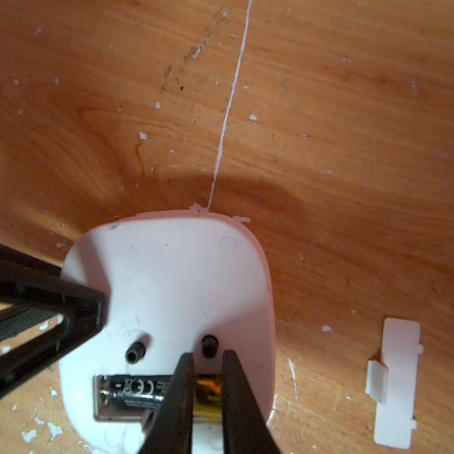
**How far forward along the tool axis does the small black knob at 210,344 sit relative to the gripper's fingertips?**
0.7 cm

